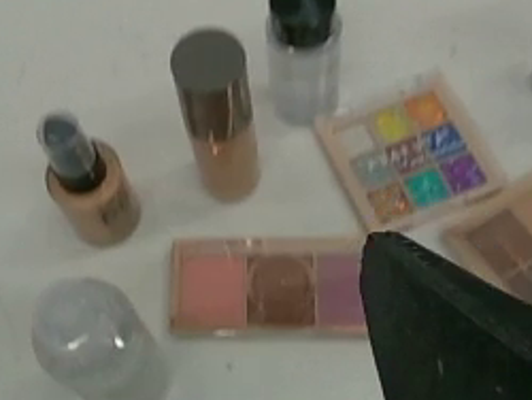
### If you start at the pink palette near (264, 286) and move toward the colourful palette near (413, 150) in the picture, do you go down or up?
up

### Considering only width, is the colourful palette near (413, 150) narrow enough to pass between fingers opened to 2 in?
no

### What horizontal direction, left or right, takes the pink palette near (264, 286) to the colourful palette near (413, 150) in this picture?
right

